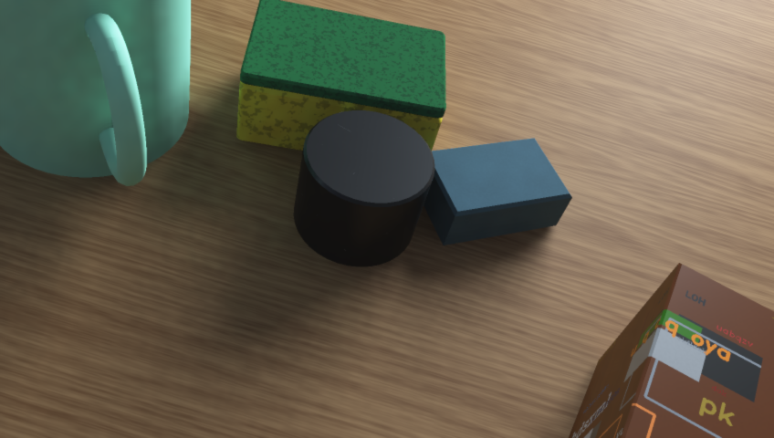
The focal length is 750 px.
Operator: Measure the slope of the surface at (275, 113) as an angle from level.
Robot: 90°
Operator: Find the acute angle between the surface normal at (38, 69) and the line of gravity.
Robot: 89°
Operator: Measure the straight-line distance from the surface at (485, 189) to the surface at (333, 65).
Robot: 84 millimetres
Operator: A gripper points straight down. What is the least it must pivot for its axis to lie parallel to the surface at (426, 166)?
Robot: 90°
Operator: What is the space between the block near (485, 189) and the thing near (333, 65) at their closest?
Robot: 5 millimetres
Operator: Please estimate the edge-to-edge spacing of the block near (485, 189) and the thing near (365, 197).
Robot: 7 millimetres
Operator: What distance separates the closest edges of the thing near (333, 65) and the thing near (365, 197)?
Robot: 8 millimetres
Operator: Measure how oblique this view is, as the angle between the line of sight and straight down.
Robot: 41°
